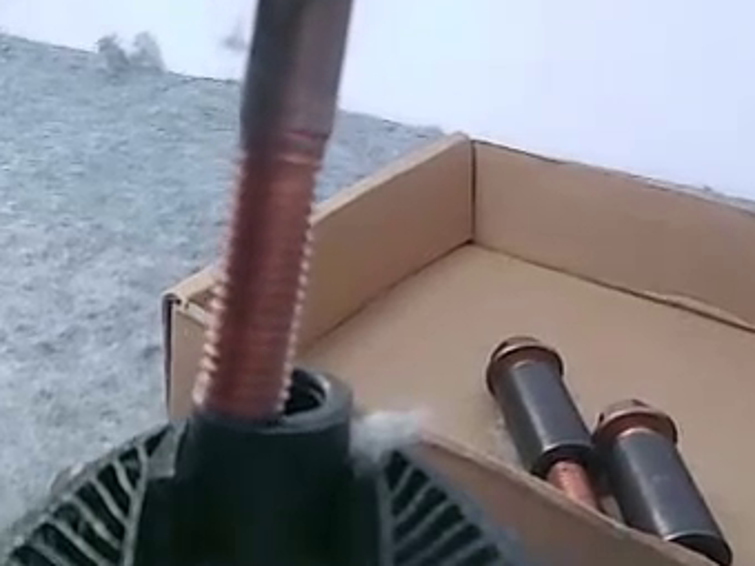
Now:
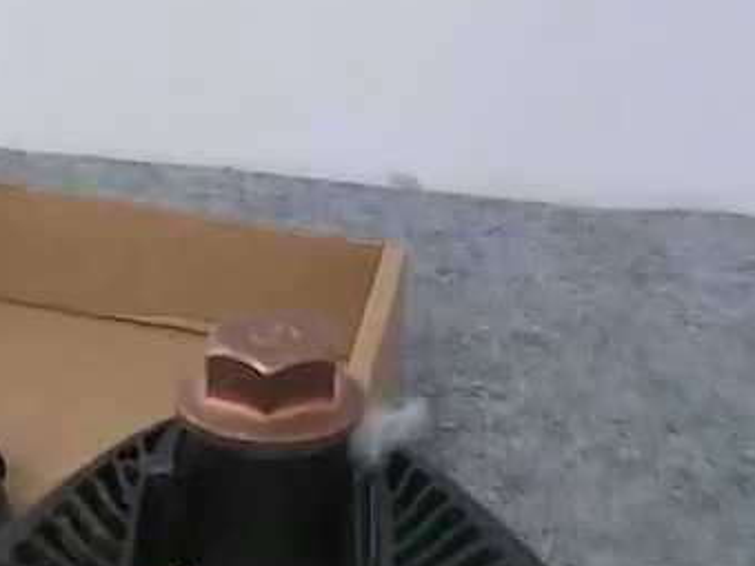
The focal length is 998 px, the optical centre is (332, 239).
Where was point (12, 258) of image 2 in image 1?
[540, 223]
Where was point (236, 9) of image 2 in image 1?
[750, 40]
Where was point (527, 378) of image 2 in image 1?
out of view
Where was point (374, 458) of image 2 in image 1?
on the gripper
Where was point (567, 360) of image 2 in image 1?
out of view
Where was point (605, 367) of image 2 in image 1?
out of view
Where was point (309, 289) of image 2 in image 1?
out of view
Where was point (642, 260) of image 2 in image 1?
out of view
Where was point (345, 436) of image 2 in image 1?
on the gripper
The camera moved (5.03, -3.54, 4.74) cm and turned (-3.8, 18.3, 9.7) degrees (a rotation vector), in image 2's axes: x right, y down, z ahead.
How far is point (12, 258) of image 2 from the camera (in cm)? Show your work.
Same point in image 1: (540, 223)
Lens distortion: small
With the camera's turn undone = (540, 223) rotated by (3.8, -18.3, -9.7) degrees = (208, 150)
Disparity in x = 208 - 12 = 196 px
Pixels from centre = 208 - 332 = -124 px
Depth = (focal length * move right - pixels from centre * move ahead) / disparity = (998 * 5.03 - (-124) * 4.74) / 196 = (5019.94 - (-587.76)) / 196 = 5607.7 / 196 = 28.6 cm
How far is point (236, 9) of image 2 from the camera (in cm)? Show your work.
Same point in image 1: (750, 40)
Lens distortion: small
With the camera's turn undone = (750, 40) rotated by (3.8, -18.3, -9.7) degrees = (373, -52)
Disparity in x = 373 - 236 = 137 px
Pixels from centre = 373 - 332 = 41 px
Depth = (focal length * move right - pixels from centre * move ahead) / disparity = (998 * 5.03 - 41 * 4.74) / 137 = (5019.94 - 194.34) / 137 = 4825.6 / 137 = 35.2 cm
